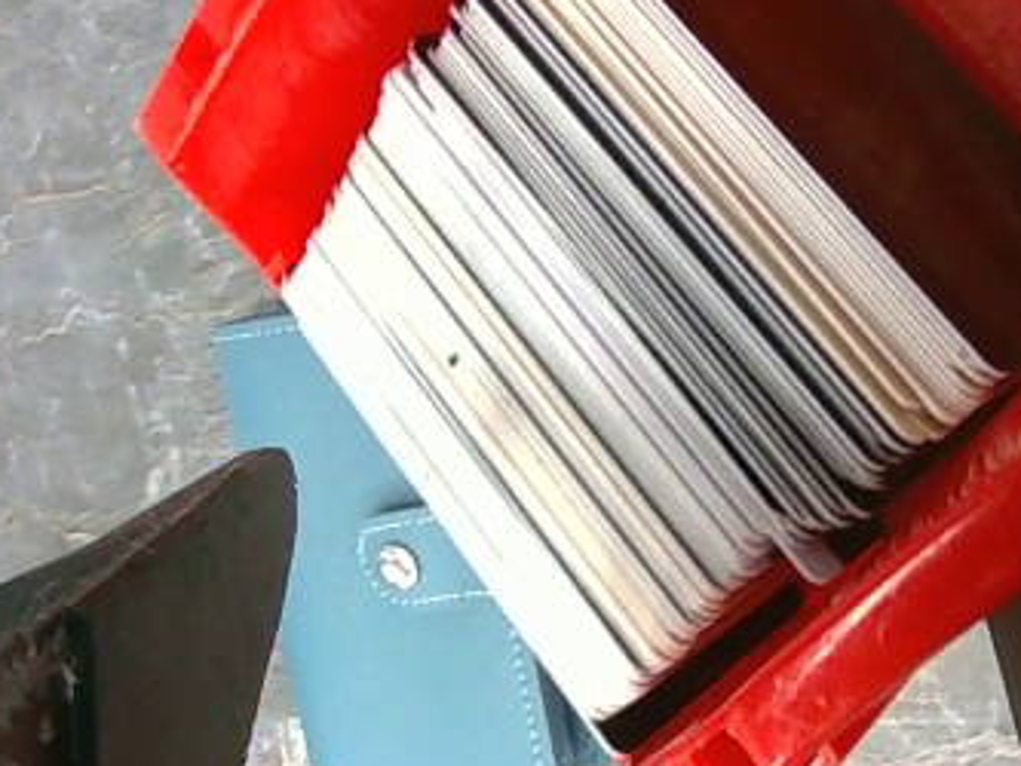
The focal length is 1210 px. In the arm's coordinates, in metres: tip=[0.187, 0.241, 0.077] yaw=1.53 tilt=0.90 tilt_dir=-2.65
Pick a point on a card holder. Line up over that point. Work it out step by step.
Card holder: at (427, 706)
Going straight down, the gripper lands at: (673, 463)
Gap right in the picture: about -0.081 m
Gap up in the picture: about -0.070 m
Picture right, in the arm's axes = (cos(yaw), sin(yaw)) = (cos(1.53), sin(1.53)) = (0.041, 0.999)
Picture up, in the arm's axes = (-sin(yaw), cos(yaw)) = (-0.999, 0.041)
Move = gap right * picture right + gap up * picture up = -0.081 * (0.041, 0.999) + (-0.070) * (-0.999, 0.041) = (0.067, -0.084) m
Target = tip + move = (0.187, 0.241) + (0.067, -0.084) = (0.254, 0.157) m
Length of the move = sqrt(0.067^2 + (-0.084)^2) = 0.107 m
Lined up before moving (within 0.02 m)? 0.107 >= 0.02, so no
